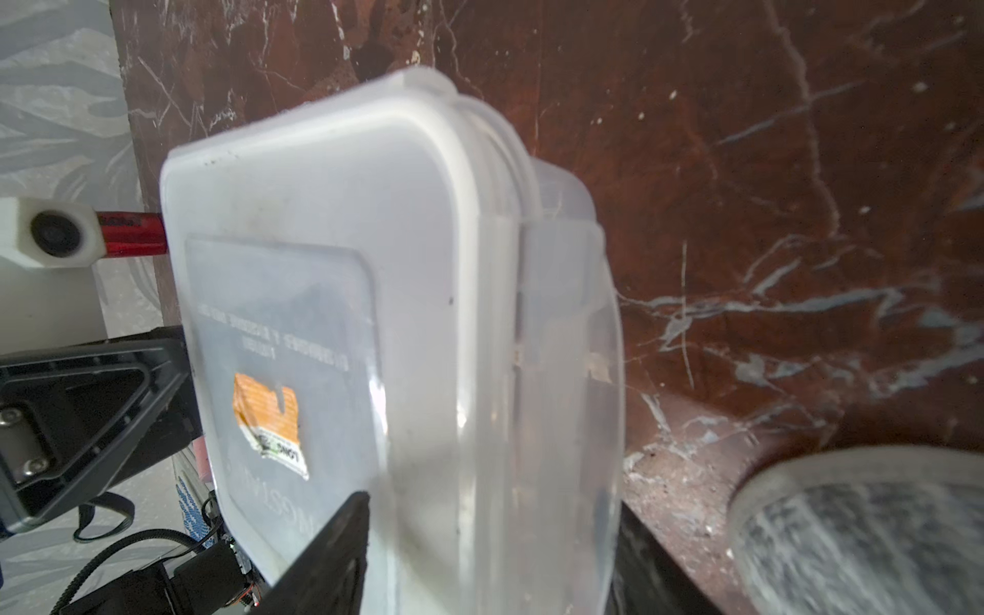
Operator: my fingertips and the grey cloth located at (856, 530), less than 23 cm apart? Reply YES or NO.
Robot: YES.
